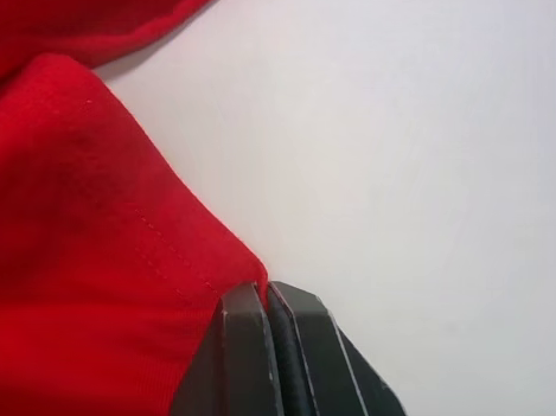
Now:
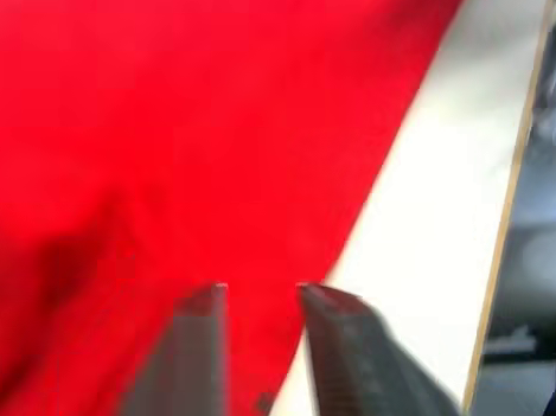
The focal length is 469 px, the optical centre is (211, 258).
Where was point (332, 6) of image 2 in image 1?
out of view
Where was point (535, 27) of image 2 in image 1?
out of view
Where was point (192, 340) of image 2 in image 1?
on the gripper
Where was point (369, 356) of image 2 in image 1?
on the gripper
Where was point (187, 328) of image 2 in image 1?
on the gripper
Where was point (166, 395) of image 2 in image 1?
on the gripper
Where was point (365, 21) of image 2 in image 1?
out of view
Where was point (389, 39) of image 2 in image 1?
out of view
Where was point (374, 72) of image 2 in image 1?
out of view
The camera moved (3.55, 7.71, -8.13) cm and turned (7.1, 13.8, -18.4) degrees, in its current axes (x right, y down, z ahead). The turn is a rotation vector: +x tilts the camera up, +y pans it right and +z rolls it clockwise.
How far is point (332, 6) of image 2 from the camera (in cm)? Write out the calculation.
Same point in image 1: out of view, so can't triangulate
Depth by eye ≈ 22.3 cm
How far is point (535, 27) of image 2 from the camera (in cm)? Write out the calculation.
Same point in image 1: out of view, so can't triangulate
Depth by eye ≈ 24.1 cm
